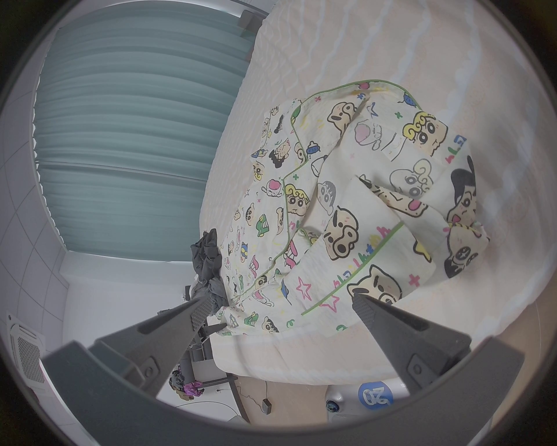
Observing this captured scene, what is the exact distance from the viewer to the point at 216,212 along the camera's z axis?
0.785 m

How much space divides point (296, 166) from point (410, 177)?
177 mm

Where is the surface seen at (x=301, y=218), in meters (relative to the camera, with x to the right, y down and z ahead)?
(0.033, -0.006, 0.210)

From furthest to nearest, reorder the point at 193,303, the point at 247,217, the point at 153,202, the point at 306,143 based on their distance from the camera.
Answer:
1. the point at 153,202
2. the point at 247,217
3. the point at 306,143
4. the point at 193,303

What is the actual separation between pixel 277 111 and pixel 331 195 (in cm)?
26.8

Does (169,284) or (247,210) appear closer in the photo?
(247,210)

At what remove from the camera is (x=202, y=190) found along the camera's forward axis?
1.682 metres

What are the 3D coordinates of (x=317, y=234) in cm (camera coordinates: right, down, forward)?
(5.5, 1.7, 20.4)

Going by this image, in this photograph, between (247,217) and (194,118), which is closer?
(247,217)

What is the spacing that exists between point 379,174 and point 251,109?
59.6 centimetres

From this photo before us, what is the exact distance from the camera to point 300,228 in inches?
8.67

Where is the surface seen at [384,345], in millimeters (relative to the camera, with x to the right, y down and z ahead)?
(53, 61, 51)

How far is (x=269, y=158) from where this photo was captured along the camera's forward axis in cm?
30.1

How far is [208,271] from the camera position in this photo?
581mm

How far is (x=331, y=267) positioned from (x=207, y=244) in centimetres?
70.1

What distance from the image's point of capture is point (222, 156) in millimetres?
850

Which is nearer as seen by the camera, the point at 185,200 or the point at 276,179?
the point at 276,179

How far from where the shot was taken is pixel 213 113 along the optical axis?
1.182 metres

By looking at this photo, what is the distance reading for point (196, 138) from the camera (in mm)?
1280

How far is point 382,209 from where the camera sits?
99 mm

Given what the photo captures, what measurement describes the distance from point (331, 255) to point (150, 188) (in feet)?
6.535

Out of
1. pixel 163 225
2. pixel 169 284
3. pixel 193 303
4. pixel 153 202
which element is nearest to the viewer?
pixel 193 303

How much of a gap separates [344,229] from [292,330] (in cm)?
18.8
